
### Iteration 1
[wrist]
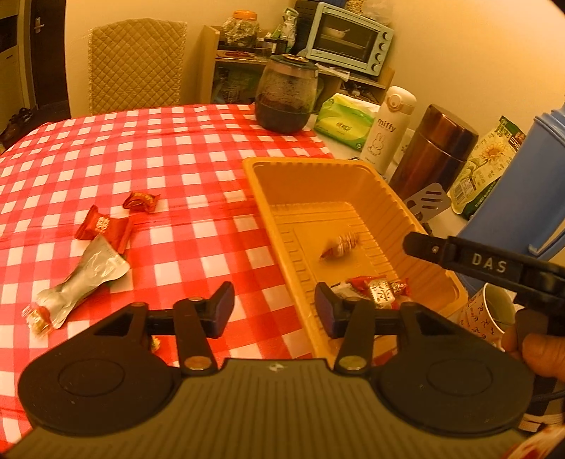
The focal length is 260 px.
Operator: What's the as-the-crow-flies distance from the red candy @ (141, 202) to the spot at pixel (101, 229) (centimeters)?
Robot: 6.8 cm
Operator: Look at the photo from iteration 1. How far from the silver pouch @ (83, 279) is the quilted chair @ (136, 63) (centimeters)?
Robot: 103.5 cm

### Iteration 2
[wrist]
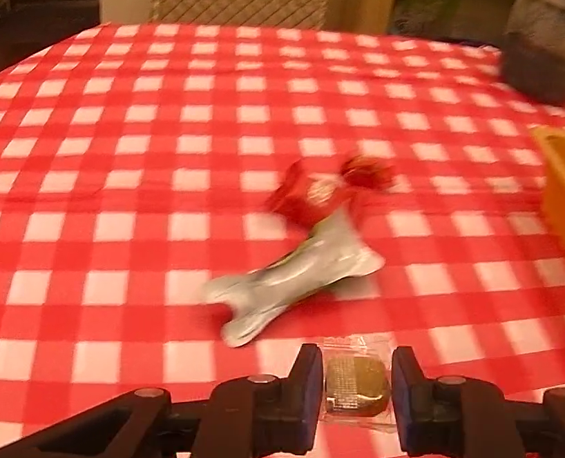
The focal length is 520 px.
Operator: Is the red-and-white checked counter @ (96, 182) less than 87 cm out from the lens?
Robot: Yes

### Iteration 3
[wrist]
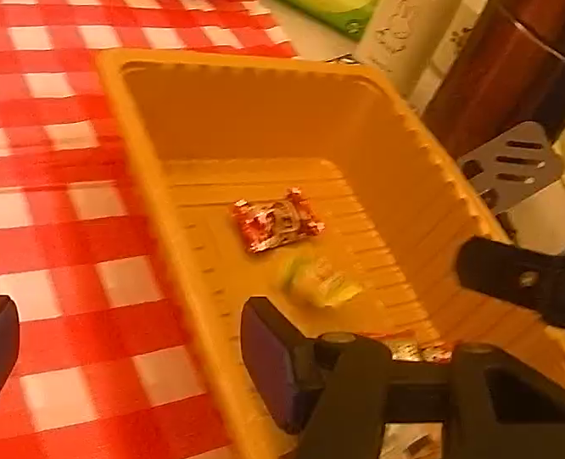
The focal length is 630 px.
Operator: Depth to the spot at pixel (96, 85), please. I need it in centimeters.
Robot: 41.3 cm
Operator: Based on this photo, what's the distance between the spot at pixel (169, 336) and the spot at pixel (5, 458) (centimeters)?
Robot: 10.4 cm
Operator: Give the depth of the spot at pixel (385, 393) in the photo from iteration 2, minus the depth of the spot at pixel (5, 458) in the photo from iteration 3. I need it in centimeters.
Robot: -10.1 cm

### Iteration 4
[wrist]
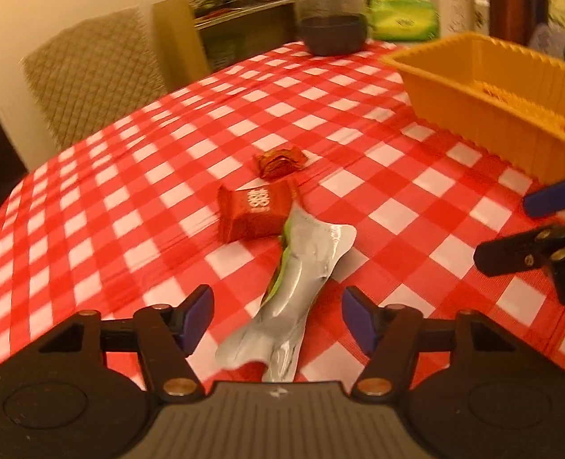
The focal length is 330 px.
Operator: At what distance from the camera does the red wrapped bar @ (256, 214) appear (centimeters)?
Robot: 23.0 cm
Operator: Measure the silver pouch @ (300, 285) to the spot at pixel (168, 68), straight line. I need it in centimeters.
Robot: 129.5 cm
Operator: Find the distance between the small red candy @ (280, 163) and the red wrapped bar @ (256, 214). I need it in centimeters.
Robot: 7.3 cm

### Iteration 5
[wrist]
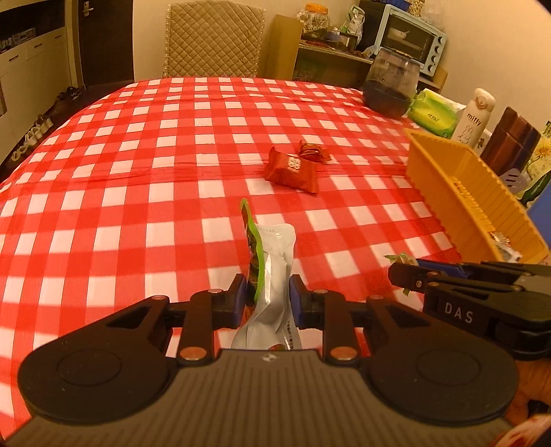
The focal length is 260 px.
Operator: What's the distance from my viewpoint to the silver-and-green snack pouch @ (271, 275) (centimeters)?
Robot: 14.2 cm
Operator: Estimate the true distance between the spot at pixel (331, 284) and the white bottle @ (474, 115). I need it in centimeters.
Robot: 54.9 cm
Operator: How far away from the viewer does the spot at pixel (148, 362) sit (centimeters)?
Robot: 5.2 cm
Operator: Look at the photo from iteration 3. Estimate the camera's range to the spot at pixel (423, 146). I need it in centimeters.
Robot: 40.7 cm
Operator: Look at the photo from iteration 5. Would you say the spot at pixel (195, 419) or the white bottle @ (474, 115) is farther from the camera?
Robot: The white bottle @ (474, 115)
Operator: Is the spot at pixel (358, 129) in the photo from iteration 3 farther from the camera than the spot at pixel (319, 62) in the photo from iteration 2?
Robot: No
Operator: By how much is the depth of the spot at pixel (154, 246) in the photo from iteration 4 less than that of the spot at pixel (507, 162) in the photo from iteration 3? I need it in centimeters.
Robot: 18.2 cm
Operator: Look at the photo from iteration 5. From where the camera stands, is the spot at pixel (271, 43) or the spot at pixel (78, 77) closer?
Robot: The spot at pixel (271, 43)
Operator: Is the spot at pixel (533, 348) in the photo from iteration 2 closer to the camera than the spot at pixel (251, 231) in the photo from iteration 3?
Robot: Yes
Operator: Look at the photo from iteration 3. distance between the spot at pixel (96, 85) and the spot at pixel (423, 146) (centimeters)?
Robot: 22.5 cm
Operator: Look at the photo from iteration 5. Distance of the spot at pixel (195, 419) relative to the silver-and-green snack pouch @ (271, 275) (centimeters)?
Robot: 10.6 cm
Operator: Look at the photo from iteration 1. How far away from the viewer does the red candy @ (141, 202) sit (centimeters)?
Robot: 31.0 cm
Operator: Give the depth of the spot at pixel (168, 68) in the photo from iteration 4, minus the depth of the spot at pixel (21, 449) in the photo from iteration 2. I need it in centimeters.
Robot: 110.7 cm
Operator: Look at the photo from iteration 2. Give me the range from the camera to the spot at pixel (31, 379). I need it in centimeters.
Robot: 26.4 cm
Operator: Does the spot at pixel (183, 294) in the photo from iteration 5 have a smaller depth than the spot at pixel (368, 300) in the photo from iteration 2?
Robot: Yes
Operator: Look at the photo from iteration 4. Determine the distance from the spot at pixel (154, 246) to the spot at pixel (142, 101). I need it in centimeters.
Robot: 92.3 cm
